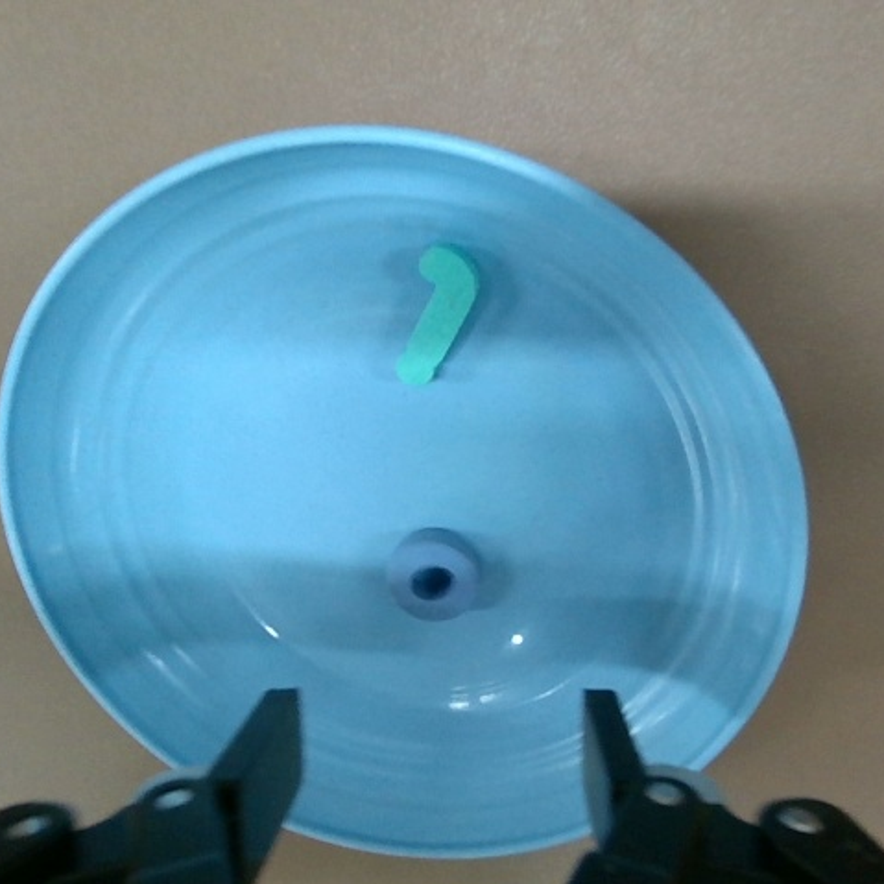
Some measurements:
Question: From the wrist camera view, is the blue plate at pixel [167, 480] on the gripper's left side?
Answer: Yes

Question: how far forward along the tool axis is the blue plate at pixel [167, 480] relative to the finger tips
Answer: 0.030 m in the pointing direction.

